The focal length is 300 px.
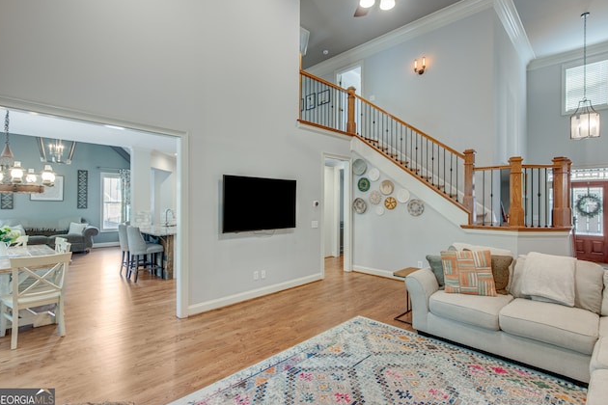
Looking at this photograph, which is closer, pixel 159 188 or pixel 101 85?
pixel 101 85

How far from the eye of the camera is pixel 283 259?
499 centimetres

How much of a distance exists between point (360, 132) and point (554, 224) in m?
4.42

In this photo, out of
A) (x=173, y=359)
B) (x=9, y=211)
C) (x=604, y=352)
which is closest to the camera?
(x=604, y=352)

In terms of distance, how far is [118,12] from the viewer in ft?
10.7

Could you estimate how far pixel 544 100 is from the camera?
26.1ft

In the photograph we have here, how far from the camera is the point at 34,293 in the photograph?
317cm

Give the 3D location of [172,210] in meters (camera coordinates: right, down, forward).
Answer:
(-3.59, 0.22, 8.05)

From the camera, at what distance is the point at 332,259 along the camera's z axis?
7.58 m

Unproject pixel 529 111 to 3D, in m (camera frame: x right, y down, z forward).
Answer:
(6.17, -2.50, 8.18)

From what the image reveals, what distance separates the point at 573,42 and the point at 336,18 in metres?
5.81

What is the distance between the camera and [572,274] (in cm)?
281

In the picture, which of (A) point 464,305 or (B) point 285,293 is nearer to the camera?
(A) point 464,305

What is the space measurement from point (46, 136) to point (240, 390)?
21.1 ft

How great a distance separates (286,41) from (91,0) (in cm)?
277

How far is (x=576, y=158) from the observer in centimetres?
737

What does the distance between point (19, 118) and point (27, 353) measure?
351 centimetres

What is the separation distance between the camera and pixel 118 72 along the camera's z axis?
10.8 ft

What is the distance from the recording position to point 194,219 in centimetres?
387

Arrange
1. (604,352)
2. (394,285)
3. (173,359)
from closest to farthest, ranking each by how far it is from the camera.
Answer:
(604,352), (173,359), (394,285)

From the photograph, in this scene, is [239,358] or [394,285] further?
[394,285]

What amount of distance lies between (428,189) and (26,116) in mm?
6461

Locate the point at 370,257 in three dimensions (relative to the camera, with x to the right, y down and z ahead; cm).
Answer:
(136, 114, 610)
